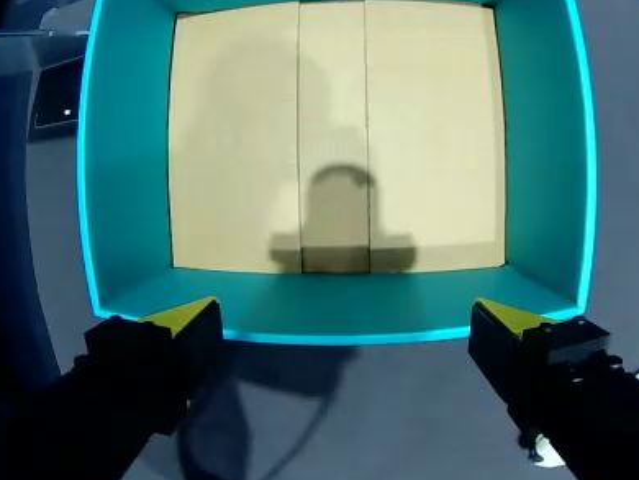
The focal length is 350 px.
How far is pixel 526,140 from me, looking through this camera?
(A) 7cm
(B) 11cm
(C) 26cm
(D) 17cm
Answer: C
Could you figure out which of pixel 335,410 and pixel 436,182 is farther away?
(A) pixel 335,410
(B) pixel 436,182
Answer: A
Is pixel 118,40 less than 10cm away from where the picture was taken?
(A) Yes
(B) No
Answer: B
